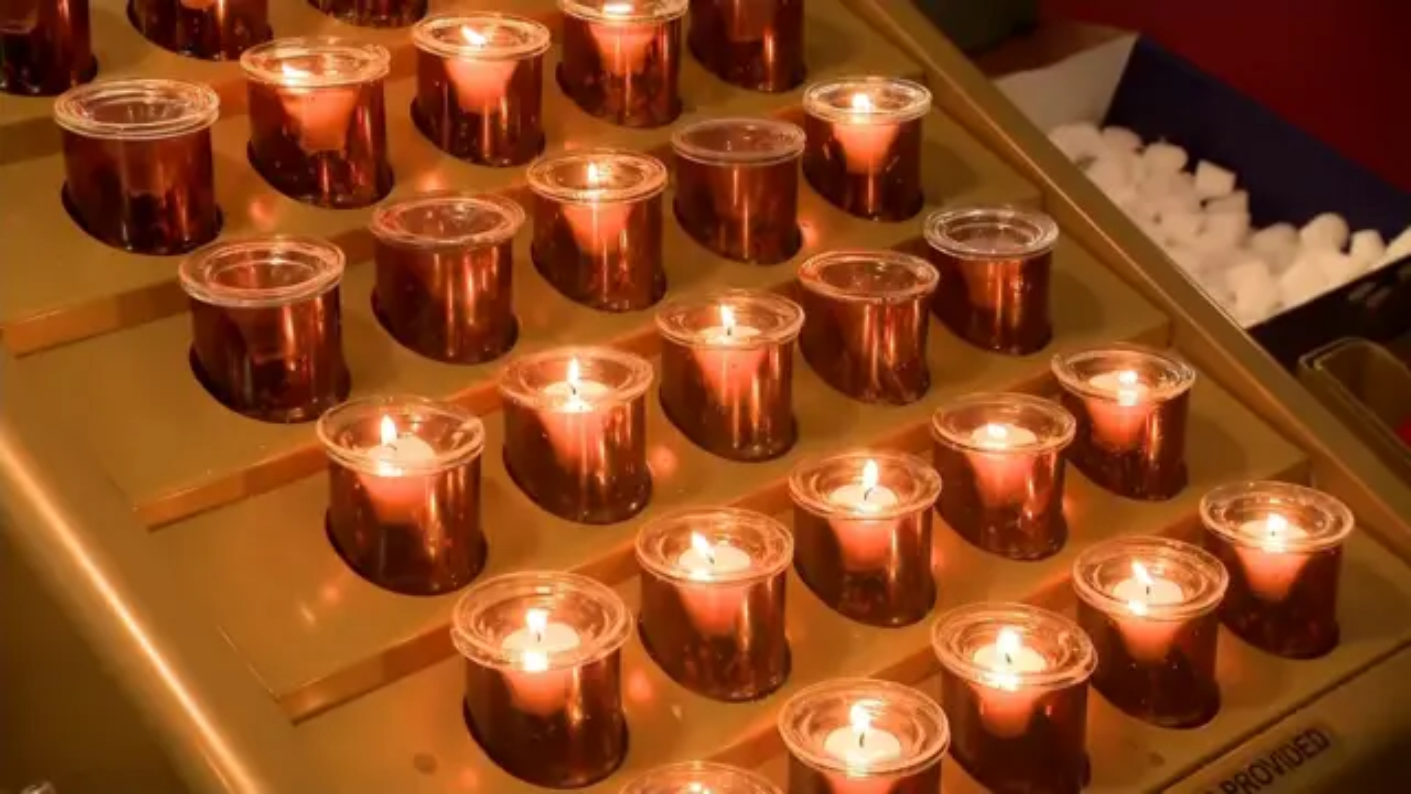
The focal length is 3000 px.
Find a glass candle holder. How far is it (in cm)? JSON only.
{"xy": [406, 492], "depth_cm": 111.7}
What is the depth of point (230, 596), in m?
1.09
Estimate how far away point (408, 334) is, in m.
1.20
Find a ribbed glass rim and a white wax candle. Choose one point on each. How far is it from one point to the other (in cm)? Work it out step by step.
Ribbed glass rim: pixel (402, 411), depth ≈ 115.9 cm
White wax candle: pixel (863, 742), depth ≈ 111.9 cm
Offset across the image ≈ 21.5 cm
Depth offset = 115.9 − 111.9 = 4.0 cm
Total distance = √(offset across the image² + depth offset²) = √(21.5² + 4.0²) = 21.9 cm
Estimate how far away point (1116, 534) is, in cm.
125.7
